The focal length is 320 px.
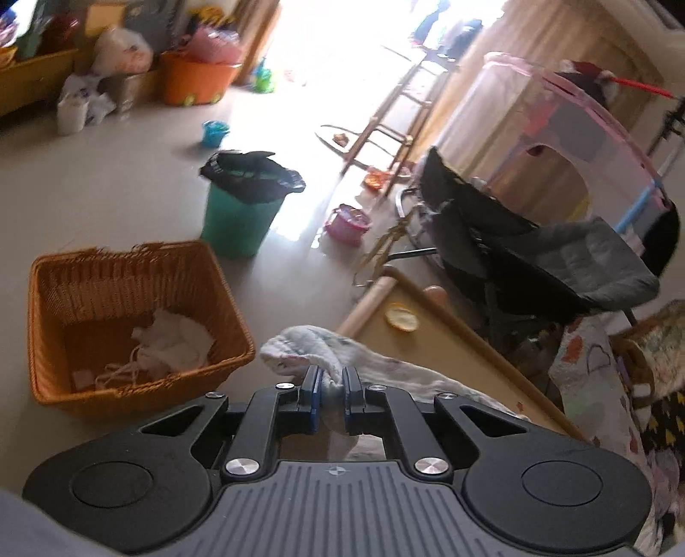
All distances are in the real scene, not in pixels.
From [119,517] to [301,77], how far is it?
331.4cm

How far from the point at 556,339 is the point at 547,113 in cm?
93.7

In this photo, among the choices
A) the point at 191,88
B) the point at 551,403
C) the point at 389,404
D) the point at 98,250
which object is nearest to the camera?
the point at 389,404

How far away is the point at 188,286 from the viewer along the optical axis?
65.4 cm

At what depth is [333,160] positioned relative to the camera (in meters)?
1.827

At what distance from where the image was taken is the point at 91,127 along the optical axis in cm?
101.6

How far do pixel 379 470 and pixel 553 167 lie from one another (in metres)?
2.841

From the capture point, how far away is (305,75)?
8.333 ft

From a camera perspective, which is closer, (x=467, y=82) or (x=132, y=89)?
(x=132, y=89)

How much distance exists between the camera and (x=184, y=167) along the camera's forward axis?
3.659 feet

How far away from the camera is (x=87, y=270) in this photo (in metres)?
0.487

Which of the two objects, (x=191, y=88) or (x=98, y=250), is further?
(x=191, y=88)

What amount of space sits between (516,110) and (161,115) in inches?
68.54

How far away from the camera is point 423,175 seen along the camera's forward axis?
3.078ft

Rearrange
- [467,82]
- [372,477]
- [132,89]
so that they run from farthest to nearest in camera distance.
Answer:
1. [467,82]
2. [132,89]
3. [372,477]

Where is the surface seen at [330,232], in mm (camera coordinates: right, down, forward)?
(-30, -254, 1232)

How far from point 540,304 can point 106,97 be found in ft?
6.433

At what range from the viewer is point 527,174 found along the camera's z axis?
2.162 m

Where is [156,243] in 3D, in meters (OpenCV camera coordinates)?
(-0.365, -0.110, 0.565)

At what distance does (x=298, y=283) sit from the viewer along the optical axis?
0.973 metres

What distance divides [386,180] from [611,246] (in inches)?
51.14

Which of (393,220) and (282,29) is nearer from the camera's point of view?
(393,220)

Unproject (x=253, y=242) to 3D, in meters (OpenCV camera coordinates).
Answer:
(-0.242, -0.159, 0.890)
